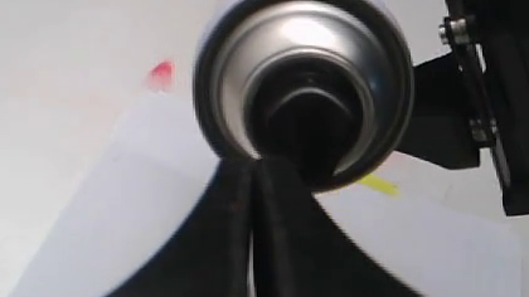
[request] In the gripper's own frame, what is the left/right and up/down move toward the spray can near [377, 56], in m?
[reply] 0.031 meters to the right and 0.018 meters up
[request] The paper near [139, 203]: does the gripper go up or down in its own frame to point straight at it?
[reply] down
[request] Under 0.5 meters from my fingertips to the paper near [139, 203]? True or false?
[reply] true
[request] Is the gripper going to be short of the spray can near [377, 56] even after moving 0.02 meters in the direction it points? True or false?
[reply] true
